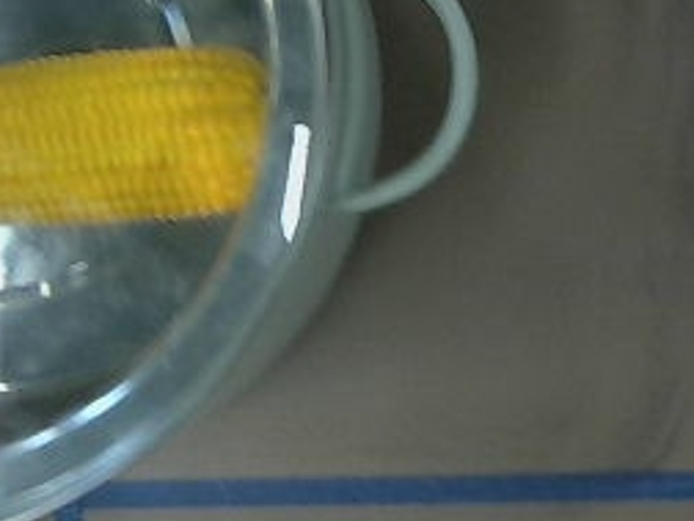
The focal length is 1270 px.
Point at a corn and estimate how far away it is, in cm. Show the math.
Position in the image: (114, 133)
Edge pixels: (62, 55), (69, 220)
Size in pixels = √((69 − 62)² + (220 − 55)²) = 165 px
True size ≈ 4.9 cm
Depth = focal length × true size / size in pixels = 1270 × 4.9 / 165 = 37.7 cm
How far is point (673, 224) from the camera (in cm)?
43.9
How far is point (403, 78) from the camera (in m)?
0.447
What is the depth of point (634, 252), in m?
0.439
